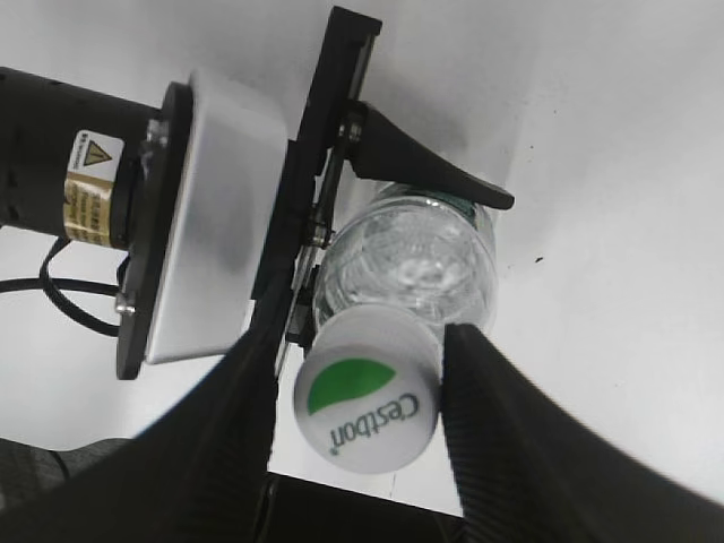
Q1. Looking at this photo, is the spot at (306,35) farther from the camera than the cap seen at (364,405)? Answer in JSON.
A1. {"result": true}

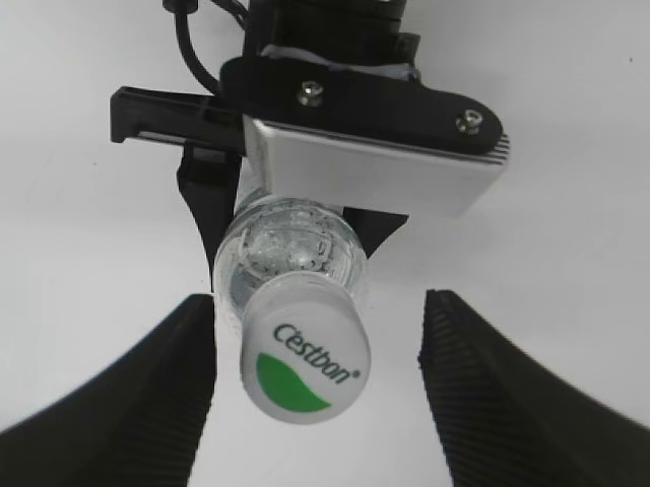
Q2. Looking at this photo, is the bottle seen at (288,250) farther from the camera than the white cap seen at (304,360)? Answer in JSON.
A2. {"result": true}

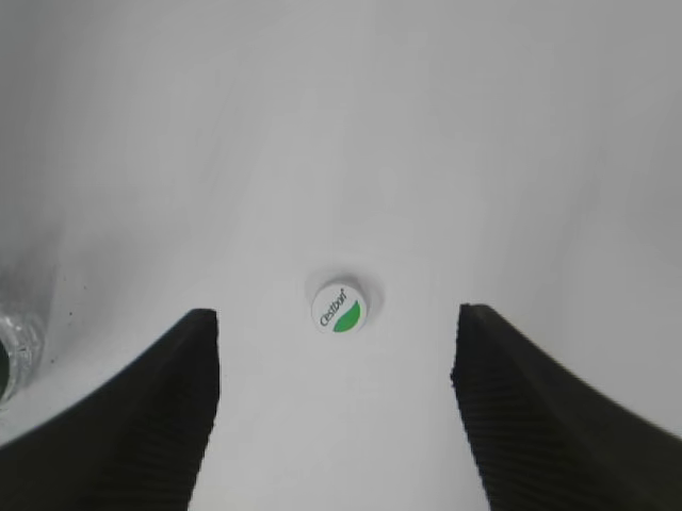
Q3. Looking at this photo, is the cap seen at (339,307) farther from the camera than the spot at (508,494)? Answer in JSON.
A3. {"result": true}

